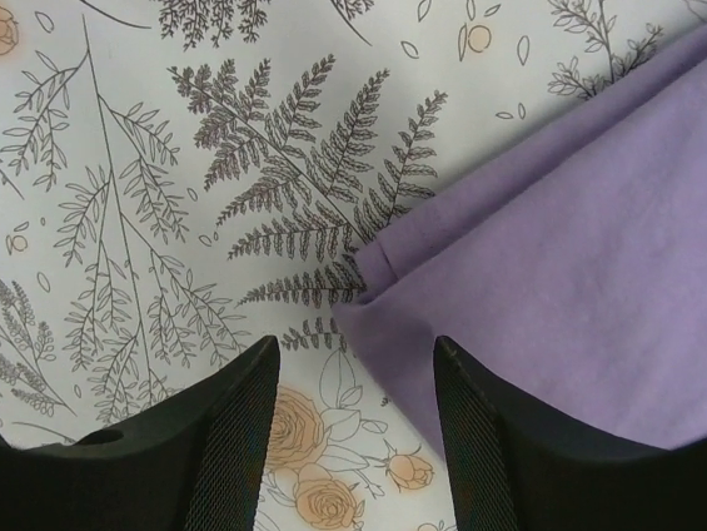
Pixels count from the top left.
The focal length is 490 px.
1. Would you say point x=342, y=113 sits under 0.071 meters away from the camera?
No
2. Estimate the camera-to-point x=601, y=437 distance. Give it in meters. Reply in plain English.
It's 0.073 meters away.
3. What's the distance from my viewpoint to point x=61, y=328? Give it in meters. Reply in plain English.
Roughly 0.194 meters from the viewpoint.
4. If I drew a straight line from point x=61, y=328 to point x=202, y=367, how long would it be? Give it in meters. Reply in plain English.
Best guess: 0.058 meters.
